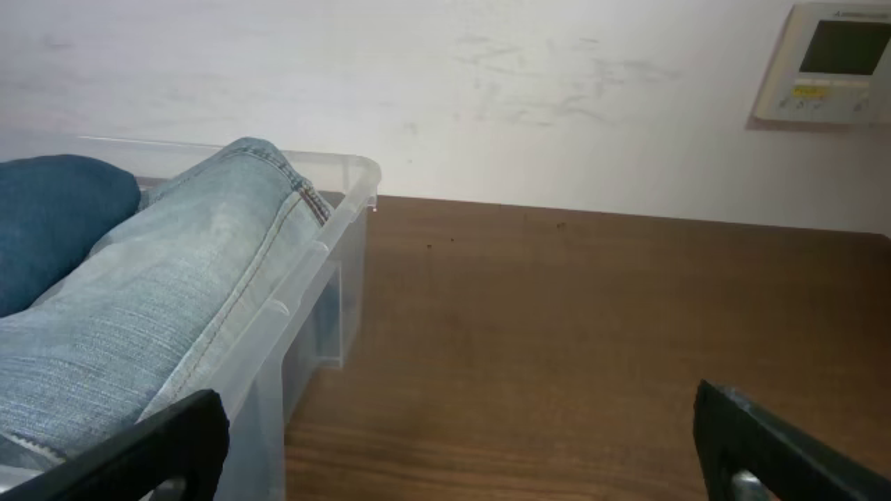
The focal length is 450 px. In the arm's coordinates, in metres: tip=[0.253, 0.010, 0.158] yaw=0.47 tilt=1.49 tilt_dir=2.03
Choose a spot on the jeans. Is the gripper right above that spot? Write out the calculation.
Jeans: pixel (119, 343)
Going straight down, the gripper lands: below the picture
Offset right in the picture ≈ -0.129 m
Offset up in the picture ≈ 0.075 m
Picture right, in the arm's axes = (cos(yaw), sin(yaw)) = (cos(0.47), sin(0.47)) = (0.892, 0.453)
Picture up, in the arm's axes = (-sin(yaw), cos(yaw)) = (-0.453, 0.892)
Move = offset right × picture right + offset up × picture up = -0.129 × (0.892, 0.453) + 0.075 × (-0.453, 0.892) = (-0.149, 0.008) m
Goal = tip + move = (0.253, 0.010) + (-0.149, 0.008) = (0.104, 0.018) m
Length of the move = √((-0.149)² + 0.008²) = 0.149 m
Lined up (within 0.02 m)? 0.149 ≥ 0.02, so no
